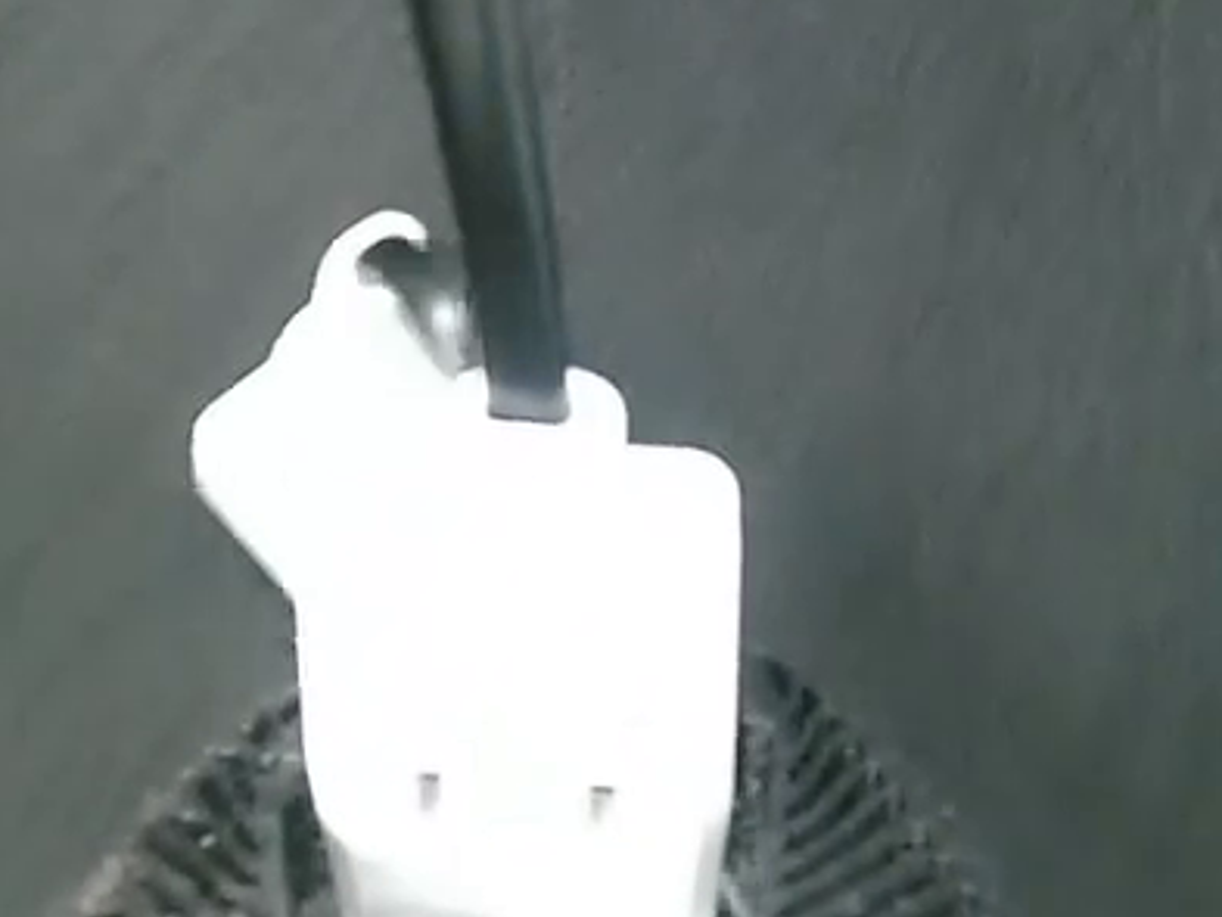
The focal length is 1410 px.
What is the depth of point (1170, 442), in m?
0.183
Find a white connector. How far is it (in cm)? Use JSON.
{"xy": [517, 592], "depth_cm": 10.2}
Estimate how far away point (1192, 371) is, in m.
0.185
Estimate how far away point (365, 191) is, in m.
0.174
